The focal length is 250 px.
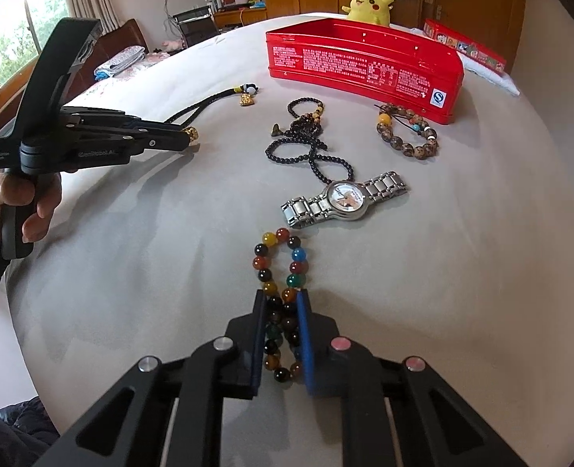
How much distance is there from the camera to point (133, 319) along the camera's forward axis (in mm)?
119

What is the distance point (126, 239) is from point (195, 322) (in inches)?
3.44

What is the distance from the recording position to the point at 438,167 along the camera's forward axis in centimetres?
17.5

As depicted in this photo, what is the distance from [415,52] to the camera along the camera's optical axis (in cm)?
30.4

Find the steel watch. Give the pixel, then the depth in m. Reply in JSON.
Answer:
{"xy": [344, 200], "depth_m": 0.152}

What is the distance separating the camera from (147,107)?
27.4 centimetres

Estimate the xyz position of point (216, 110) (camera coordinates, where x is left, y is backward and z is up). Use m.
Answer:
(0.078, -0.240, 0.137)

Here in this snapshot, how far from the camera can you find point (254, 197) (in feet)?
0.54

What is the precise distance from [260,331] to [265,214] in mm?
88

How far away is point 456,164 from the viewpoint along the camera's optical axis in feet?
0.58

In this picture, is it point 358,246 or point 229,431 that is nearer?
point 229,431

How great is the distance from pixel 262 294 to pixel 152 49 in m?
3.06

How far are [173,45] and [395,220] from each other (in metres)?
2.94

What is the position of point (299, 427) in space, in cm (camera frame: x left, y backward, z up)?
(-0.6, -8.8, -9.0)

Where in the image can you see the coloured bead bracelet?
(281,268)

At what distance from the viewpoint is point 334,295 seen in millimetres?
124

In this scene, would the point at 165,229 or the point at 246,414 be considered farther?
the point at 165,229

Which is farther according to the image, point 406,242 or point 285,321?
point 406,242

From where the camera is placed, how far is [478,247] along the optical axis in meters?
0.13
